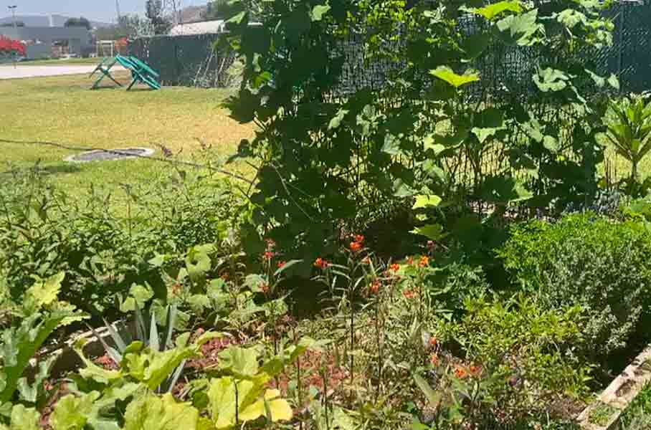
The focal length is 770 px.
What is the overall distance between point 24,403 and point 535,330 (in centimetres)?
208

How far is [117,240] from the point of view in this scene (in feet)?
13.2

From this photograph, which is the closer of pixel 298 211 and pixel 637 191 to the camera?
pixel 298 211

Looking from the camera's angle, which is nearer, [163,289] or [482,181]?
[163,289]

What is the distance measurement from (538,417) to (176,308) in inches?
70.2

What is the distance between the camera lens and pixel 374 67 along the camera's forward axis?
4953 mm

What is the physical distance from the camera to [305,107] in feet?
14.3

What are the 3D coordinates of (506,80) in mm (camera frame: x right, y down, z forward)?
(1141, -847, 4828)

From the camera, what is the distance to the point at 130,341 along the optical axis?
3.46 meters

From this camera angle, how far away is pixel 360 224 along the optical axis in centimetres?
503

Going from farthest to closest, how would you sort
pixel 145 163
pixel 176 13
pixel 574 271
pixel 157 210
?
pixel 176 13 > pixel 145 163 > pixel 157 210 > pixel 574 271

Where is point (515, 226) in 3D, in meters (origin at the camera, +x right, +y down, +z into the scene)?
(1.01, 0.06, 4.07)

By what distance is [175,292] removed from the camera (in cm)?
399

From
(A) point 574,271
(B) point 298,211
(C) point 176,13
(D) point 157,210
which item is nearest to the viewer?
(A) point 574,271

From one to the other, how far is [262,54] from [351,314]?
175cm

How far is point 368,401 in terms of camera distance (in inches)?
115

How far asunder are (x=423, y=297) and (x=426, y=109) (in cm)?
159

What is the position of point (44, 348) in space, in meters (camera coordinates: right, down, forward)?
(-1.36, 0.64, 3.69)

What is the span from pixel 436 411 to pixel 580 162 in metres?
2.78

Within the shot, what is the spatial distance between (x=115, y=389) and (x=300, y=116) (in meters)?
2.11

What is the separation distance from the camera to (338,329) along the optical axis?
3.55m

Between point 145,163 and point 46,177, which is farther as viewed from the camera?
point 145,163

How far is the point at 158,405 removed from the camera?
7.83 ft
